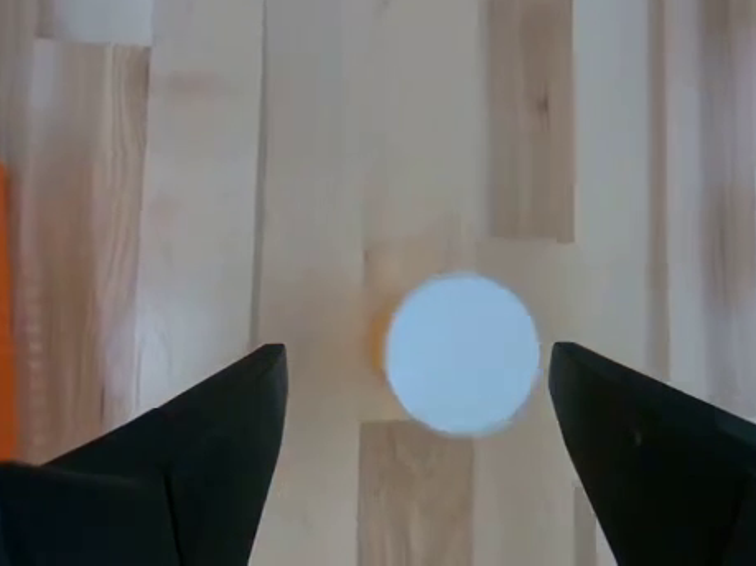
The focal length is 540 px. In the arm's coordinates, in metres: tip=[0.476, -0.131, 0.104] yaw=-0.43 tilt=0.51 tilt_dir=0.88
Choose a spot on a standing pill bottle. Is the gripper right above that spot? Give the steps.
Standing pill bottle: at (460, 351)
Going straight down, the gripper lands at: (392, 363)
Error right in the image: about 0.019 m
Error up in the image: about 0.003 m
Image right, in the arm's axes = (cos(yaw), sin(yaw)) = (cos(-0.43), sin(-0.43)) = (0.909, -0.417)
Image up, in the arm's axes = (-sin(yaw), cos(yaw)) = (0.417, 0.909)
Move = error right * image right + error up * image up = 0.019 * (0.909, -0.417) + 0.003 * (0.417, 0.909) = (0.019, -0.005) m
Target = tip + move = (0.476, -0.131) + (0.019, -0.005) = (0.495, -0.136) m
Length of the move = sqrt(0.019^2 + (-0.005)^2) = 0.01965 m
Lined up (within 0.02 m)? 0.01965 < 0.02, so yes
